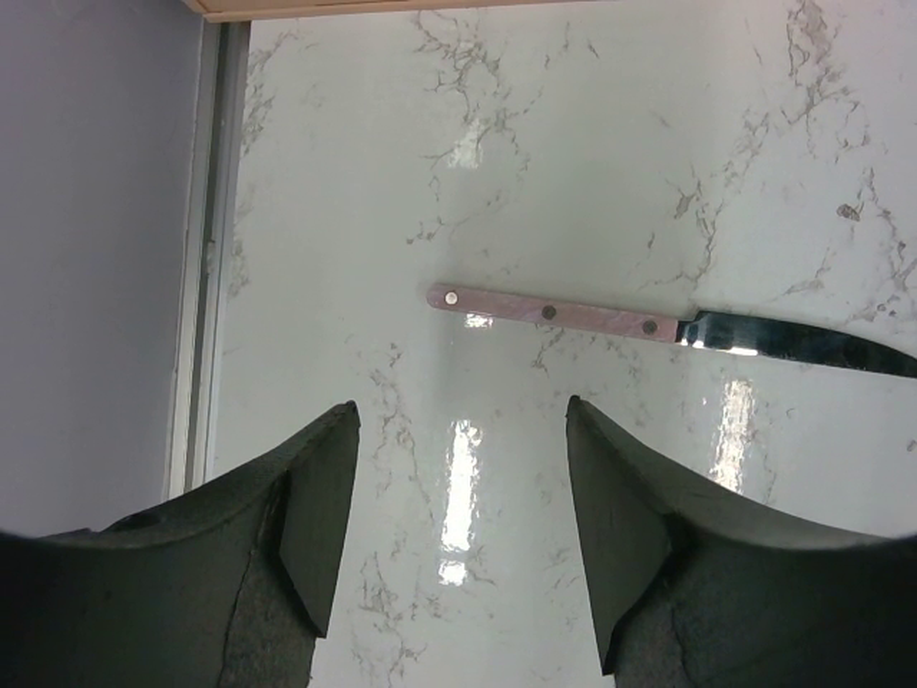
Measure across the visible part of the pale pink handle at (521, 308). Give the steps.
Physical size ≈ 11.6 cm
Edges: (427, 294), (675, 331)
Size in the image = √((675 − 427)² + (331 − 294)²) = 251 px
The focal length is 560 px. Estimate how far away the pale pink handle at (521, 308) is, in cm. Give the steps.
Distance from the camera = focal length × physical size ÷ size in the image = 560 × 11.6 ÷ 251 = 25.9 cm
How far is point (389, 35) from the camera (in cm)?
26.8
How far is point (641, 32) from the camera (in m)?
0.26
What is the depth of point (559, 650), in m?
0.28
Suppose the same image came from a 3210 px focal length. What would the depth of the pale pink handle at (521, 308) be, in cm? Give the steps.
Distance from the camera = focal length × physical size ÷ size in the image = 3210 × 11.6 ÷ 251 = 148.4 cm
